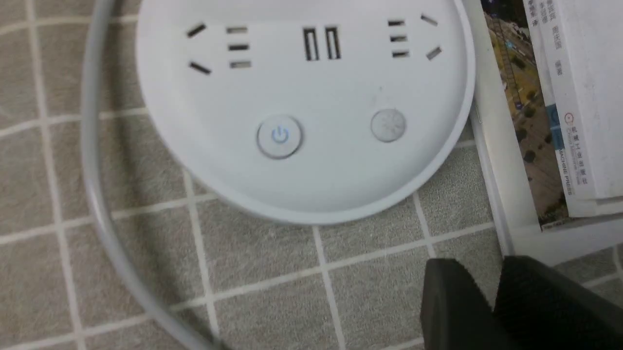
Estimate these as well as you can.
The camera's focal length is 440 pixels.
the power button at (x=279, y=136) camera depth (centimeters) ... 15.9
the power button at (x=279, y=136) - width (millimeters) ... 17
